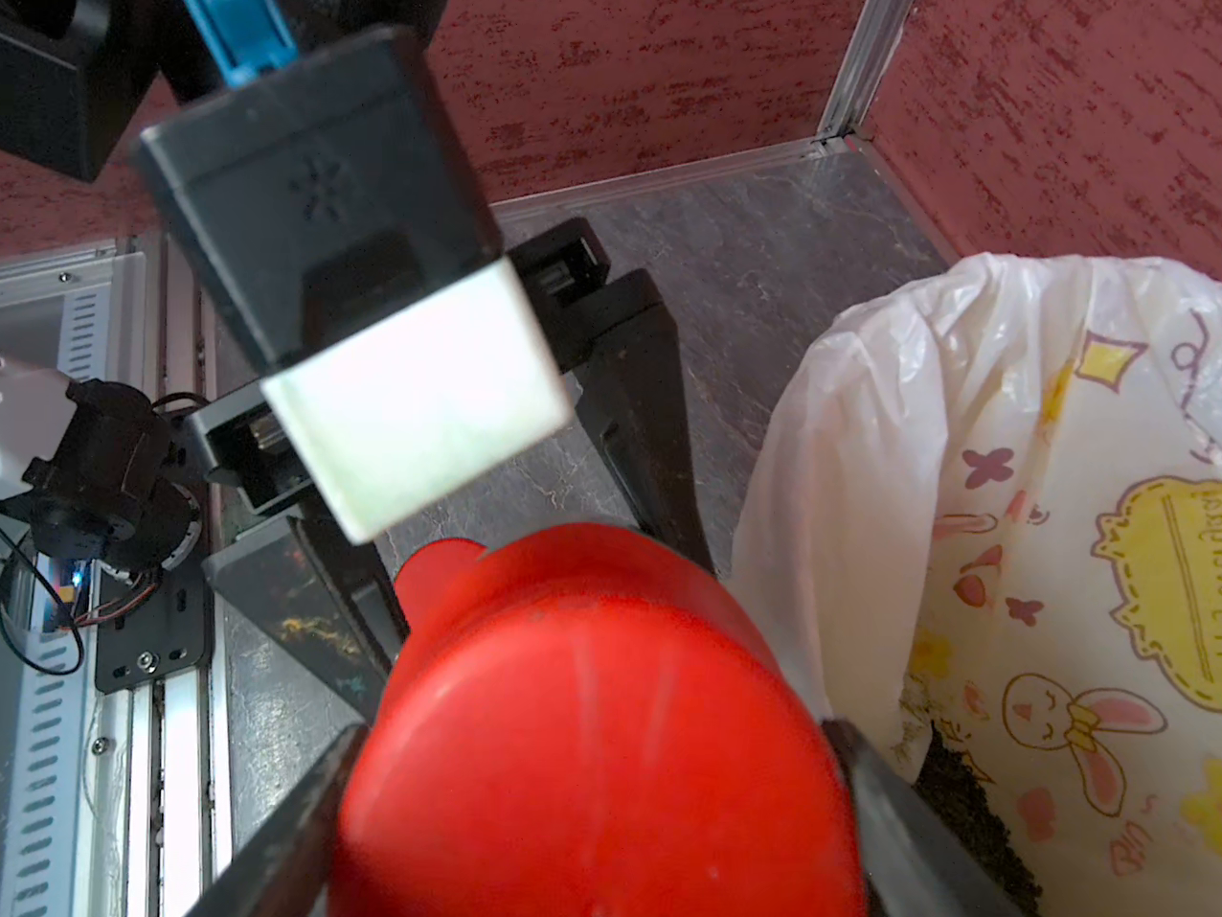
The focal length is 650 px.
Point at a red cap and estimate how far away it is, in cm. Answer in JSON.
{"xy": [599, 807], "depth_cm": 7.4}
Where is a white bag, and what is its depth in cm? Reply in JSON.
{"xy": [1091, 543], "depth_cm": 28.0}
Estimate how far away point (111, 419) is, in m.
0.382
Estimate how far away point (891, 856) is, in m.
0.079
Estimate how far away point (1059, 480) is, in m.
0.275
